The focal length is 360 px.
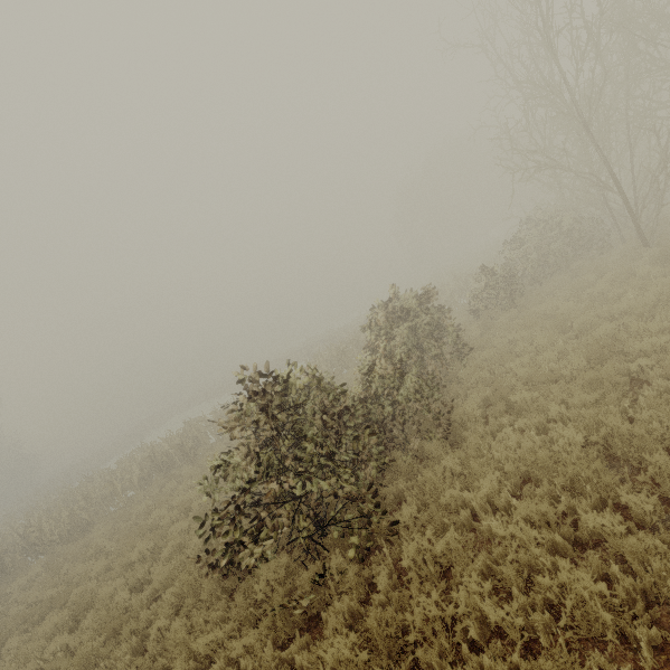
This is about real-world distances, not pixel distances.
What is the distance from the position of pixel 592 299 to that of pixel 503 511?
9.76 m

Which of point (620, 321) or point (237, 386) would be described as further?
point (237, 386)

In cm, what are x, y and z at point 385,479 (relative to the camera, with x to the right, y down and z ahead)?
(112, 326, 800)

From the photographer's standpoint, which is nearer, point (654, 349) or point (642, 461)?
point (642, 461)

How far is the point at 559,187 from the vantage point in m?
19.6

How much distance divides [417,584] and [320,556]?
2.82 metres

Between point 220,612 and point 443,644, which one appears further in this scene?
point 220,612

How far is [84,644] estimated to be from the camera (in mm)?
7387

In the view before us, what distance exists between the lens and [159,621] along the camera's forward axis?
6684mm

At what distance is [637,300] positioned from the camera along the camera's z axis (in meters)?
9.42

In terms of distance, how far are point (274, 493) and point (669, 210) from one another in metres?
22.7

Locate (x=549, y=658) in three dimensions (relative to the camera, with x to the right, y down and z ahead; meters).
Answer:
(2.10, 3.18, 3.49)

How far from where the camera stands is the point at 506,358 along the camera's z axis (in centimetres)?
1058

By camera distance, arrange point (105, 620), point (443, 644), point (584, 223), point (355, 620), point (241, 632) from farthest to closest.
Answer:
point (584, 223)
point (105, 620)
point (241, 632)
point (355, 620)
point (443, 644)

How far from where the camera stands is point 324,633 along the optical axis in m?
4.71

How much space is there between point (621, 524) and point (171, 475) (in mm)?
17174

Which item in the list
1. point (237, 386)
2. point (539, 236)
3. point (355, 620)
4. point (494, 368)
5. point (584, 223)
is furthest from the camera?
point (237, 386)

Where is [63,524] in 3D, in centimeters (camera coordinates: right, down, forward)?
(-1201, 837, 1536)

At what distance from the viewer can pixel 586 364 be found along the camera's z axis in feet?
27.8

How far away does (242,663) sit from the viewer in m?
4.87
